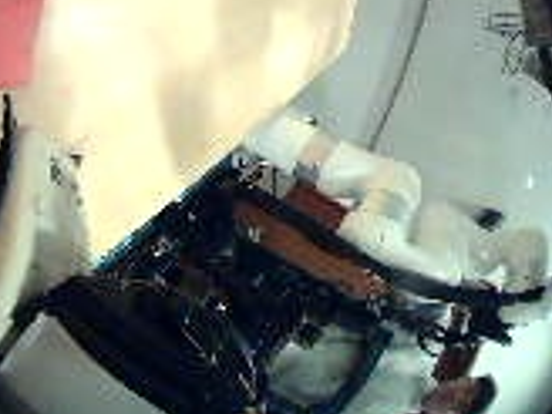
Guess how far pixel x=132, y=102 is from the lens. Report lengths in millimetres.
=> Somewhere near 179 mm.
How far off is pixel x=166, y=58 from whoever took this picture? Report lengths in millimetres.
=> I'd estimate 176 mm.
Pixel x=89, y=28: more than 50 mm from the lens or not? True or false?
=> True
